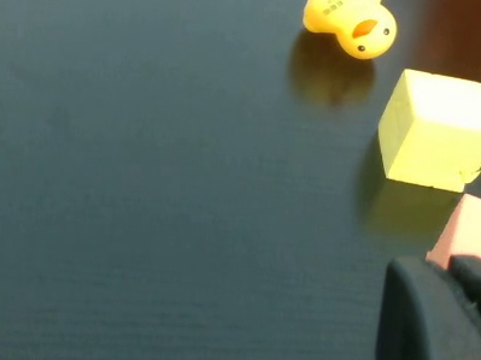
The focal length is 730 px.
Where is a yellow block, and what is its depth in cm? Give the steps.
Position in the image: (438, 133)
Opposite edges: (429, 185), (449, 77)
Apparent span = sqrt((449 - 429)**2 + (185 - 77)**2) = 110 px
Physical span ~ 4.9 cm
Depth = focal length * physical span / apparent span = 730 * 4.9 / 110 = 32.5 cm
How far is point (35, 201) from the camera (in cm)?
29.0
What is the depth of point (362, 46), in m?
0.388
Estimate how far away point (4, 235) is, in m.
0.275
